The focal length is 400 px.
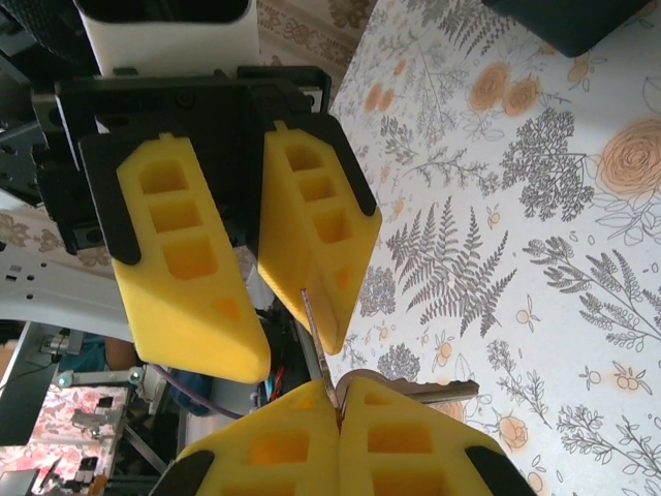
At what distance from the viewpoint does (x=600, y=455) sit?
185 mm

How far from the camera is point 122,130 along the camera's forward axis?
105mm

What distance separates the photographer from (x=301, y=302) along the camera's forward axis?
0.391 ft

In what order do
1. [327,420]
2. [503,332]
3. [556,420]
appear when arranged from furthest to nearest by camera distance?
[503,332]
[556,420]
[327,420]

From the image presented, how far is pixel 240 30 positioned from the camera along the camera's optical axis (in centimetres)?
13.3

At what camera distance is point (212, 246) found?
3.75 inches

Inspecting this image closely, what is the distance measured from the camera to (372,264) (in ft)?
1.352

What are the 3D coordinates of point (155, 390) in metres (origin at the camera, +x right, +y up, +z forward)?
(-0.570, -0.455, 1.281)

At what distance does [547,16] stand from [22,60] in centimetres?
26.8

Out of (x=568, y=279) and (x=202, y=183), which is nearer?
(x=202, y=183)

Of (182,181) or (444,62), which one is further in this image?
(444,62)

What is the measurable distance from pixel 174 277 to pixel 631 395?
20.1 cm

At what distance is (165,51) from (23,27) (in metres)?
0.078

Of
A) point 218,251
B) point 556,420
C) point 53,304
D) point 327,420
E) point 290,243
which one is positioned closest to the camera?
point 327,420

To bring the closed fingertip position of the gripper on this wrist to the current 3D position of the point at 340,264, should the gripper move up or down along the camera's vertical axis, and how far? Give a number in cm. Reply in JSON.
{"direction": "up", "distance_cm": 3.1}

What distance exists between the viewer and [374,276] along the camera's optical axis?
15.90 inches

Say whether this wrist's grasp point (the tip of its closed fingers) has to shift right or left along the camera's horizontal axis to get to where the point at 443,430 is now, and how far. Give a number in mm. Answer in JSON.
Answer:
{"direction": "right", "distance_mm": 17}

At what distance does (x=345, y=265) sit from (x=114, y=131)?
0.230 feet

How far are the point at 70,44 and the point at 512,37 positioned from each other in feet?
0.982

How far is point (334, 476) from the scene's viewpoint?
0.057m

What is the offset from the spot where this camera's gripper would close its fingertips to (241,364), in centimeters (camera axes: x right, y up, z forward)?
(-2.2, 1.0, -0.4)

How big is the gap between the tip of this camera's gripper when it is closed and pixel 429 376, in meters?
0.224

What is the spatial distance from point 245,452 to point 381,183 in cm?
39.4

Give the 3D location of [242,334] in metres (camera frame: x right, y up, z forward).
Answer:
(-0.020, -0.019, 0.088)

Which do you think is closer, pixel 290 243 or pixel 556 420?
pixel 290 243

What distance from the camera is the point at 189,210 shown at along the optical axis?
10.0 centimetres

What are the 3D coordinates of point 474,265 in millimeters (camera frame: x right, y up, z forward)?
(100, -12, 286)
